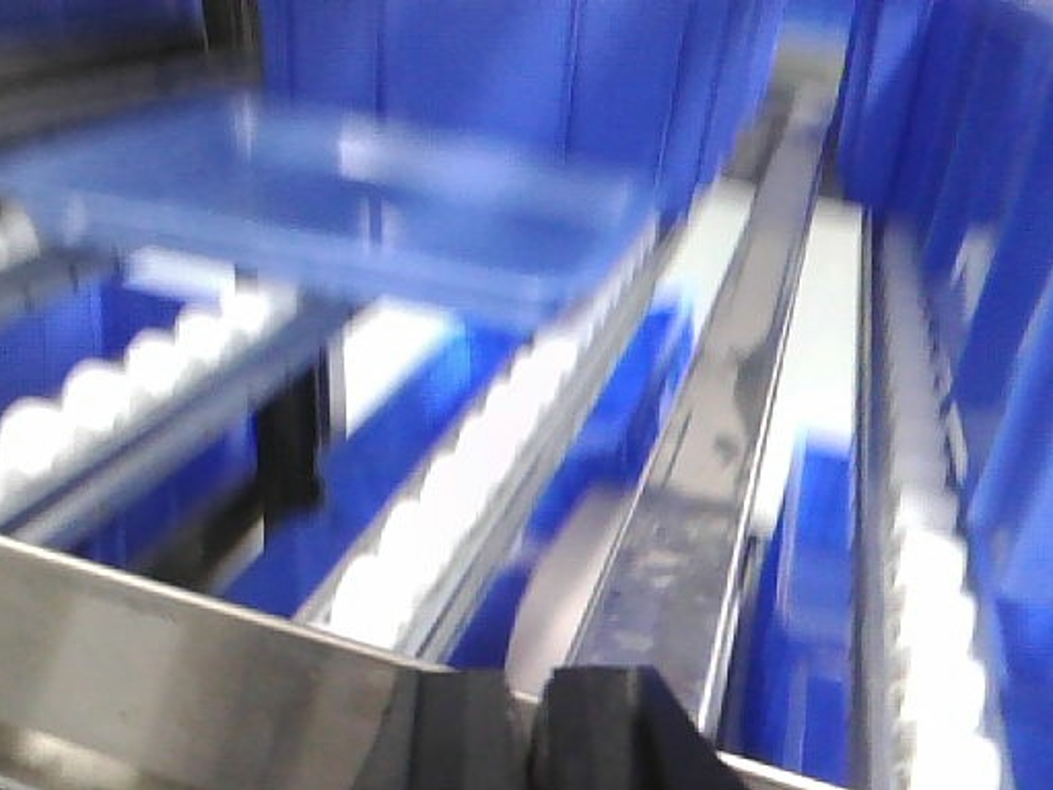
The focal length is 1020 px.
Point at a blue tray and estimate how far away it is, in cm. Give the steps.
Location: (518, 227)
Edges: (32, 146), (622, 255)
Size in pixels = √((622 − 32)² + (255 − 146)²) = 600 px
Real size ≈ 34.6 cm
Distance = focal length × real size ÷ size in pixels = 1020 × 34.6 ÷ 600 = 58.8 cm
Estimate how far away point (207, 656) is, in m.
0.265
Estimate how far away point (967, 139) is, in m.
0.562
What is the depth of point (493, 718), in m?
0.104
